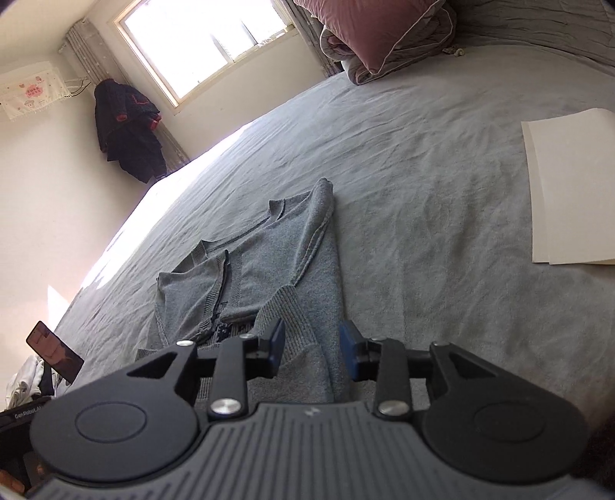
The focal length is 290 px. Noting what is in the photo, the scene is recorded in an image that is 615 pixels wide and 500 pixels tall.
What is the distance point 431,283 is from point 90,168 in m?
2.636

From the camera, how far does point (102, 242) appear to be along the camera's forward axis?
176.9cm

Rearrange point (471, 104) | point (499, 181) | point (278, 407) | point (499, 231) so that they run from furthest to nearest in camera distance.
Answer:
point (471, 104) → point (499, 181) → point (499, 231) → point (278, 407)

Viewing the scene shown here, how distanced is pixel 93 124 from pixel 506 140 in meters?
2.996

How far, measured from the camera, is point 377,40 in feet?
1.882

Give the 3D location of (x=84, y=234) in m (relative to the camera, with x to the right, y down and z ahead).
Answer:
(-1.672, -0.156, 1.625)

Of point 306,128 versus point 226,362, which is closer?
point 226,362

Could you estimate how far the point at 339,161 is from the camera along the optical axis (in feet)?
1.561

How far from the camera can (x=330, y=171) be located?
46.3cm

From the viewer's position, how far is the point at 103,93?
5.793ft

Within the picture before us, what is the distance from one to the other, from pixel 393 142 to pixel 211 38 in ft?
8.365

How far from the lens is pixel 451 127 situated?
1.210 ft

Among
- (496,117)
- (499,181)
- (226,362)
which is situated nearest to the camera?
(226,362)

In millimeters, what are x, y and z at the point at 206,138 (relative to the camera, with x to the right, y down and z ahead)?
(-993, -1115, 2432)

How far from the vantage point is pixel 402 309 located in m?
0.209

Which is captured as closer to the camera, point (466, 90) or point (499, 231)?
point (499, 231)

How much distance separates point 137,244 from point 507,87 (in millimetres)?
1171

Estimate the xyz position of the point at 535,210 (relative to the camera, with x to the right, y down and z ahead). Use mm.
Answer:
(200, -40, 194)

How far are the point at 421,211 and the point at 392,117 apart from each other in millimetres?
325

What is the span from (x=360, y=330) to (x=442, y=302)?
67 mm

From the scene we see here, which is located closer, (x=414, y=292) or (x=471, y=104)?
(x=414, y=292)

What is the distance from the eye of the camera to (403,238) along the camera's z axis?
10.43 inches

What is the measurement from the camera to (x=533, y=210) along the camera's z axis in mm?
196
